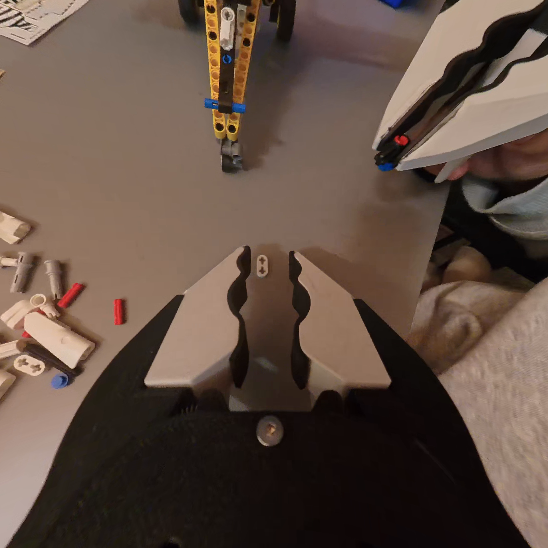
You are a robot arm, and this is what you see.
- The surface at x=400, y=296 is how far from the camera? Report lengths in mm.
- 174 mm from the camera.
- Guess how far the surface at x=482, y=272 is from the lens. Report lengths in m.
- Maybe 0.253 m.
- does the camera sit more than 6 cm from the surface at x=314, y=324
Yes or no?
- yes
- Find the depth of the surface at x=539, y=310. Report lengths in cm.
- Roughly 14.2 cm from the viewpoint.
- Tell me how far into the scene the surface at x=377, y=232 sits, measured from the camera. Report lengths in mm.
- Close to 187 mm.
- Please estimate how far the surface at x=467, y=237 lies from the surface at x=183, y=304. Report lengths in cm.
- 32.0 cm
